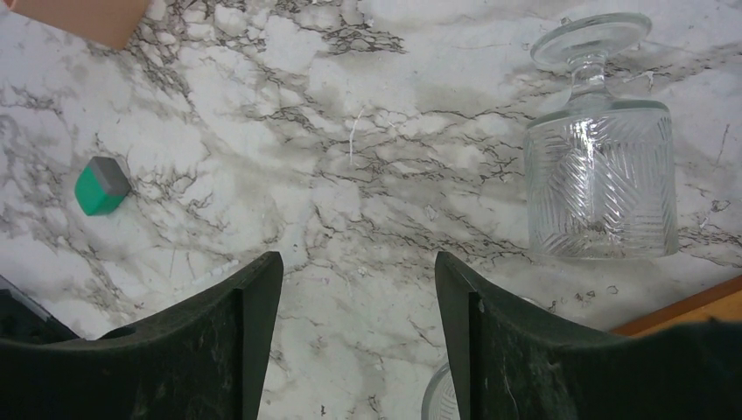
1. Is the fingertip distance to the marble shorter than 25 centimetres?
Yes.
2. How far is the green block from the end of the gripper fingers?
33.6 centimetres from the fingertips.
